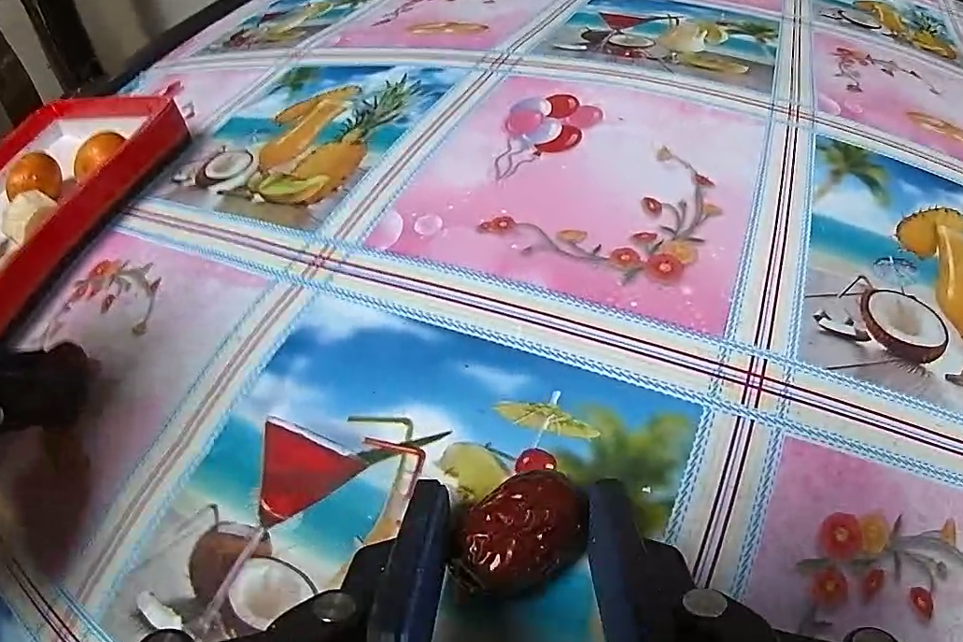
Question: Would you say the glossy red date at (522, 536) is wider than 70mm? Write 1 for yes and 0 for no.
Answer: 0

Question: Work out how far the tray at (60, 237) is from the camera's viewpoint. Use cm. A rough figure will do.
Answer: 20cm.

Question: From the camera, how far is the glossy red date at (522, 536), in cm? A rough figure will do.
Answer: 11cm.

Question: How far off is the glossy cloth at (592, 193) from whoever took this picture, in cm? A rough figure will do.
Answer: 20cm.

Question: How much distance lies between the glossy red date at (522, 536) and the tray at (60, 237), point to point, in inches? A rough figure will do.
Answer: 10in.

